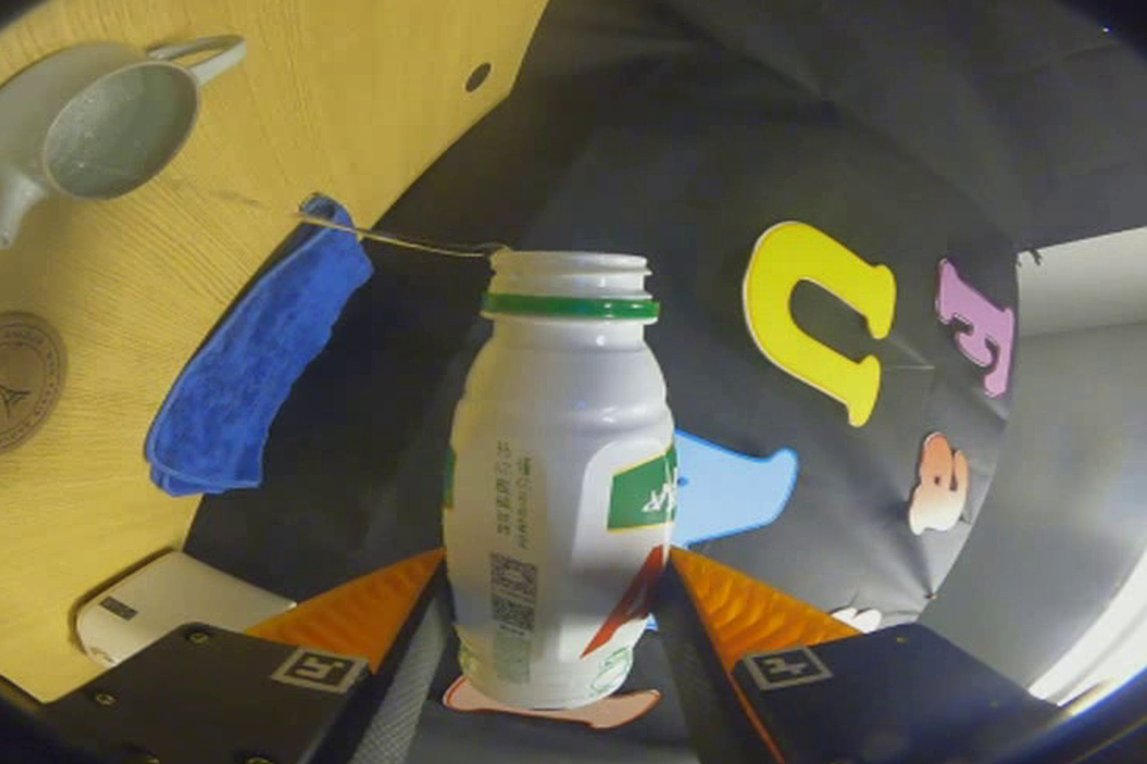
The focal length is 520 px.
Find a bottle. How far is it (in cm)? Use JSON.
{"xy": [564, 458], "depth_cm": 10.1}
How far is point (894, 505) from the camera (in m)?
0.584
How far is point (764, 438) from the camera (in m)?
0.557
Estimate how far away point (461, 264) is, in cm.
53.6
